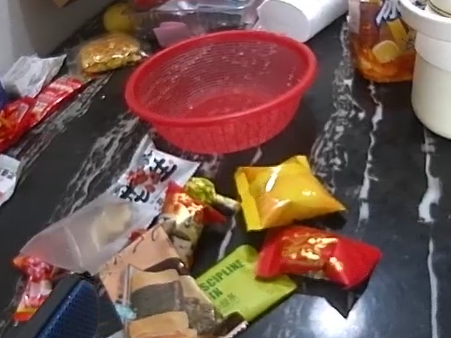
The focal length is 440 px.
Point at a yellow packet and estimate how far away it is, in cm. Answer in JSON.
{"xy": [285, 192], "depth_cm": 31.0}
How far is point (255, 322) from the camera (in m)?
0.266
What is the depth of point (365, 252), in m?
0.287
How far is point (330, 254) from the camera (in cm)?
27.6
